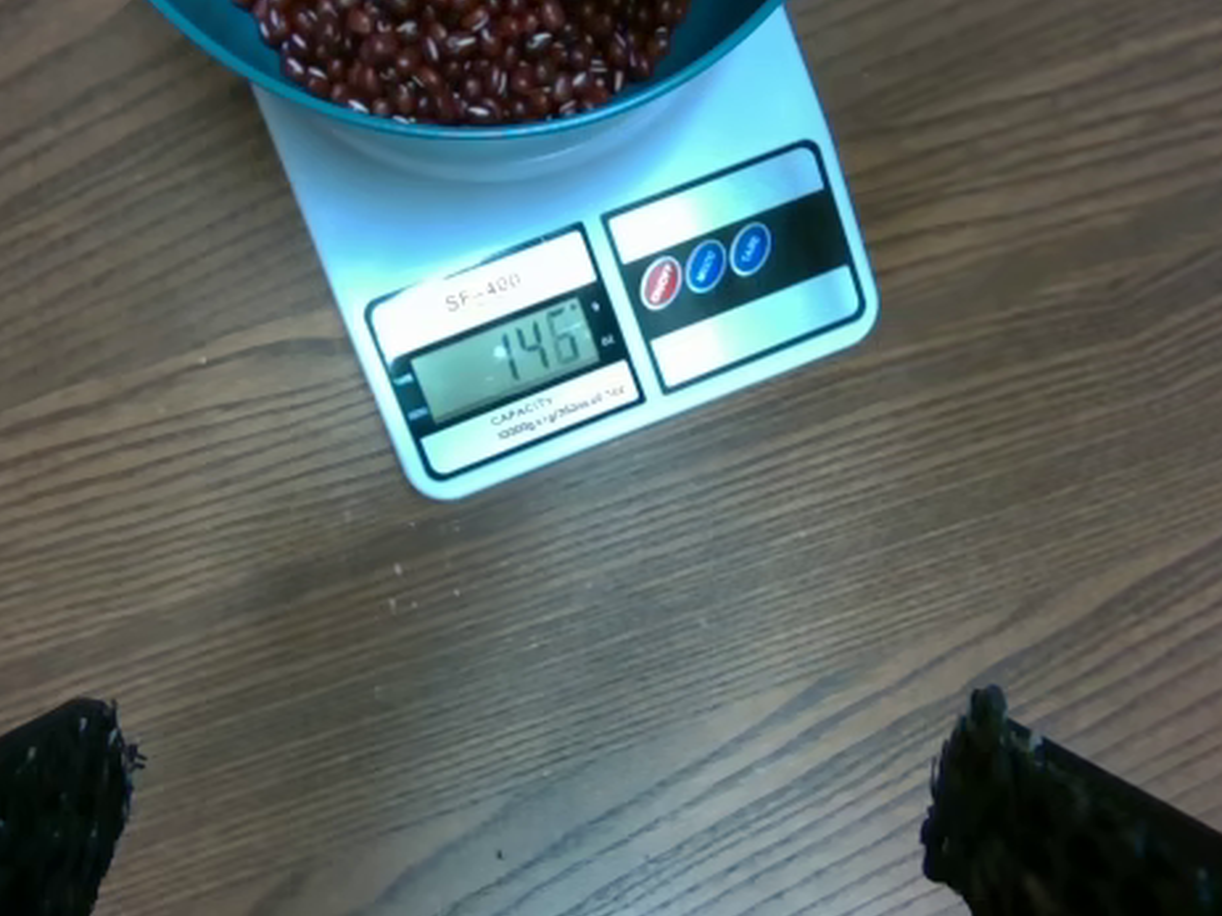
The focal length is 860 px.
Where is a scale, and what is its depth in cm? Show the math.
Position in the image: (571, 302)
Edge pixels: (340, 304), (822, 117)
Size in the image = √((822 − 340)² + (304 − 117)²) = 517 px
Actual size ≈ 15.1 cm
Depth = focal length × actual size / size in the image = 860 × 15.1 / 517 = 25.1 cm
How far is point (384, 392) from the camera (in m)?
0.248
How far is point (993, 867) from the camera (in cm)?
8.6
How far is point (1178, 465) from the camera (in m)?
0.284
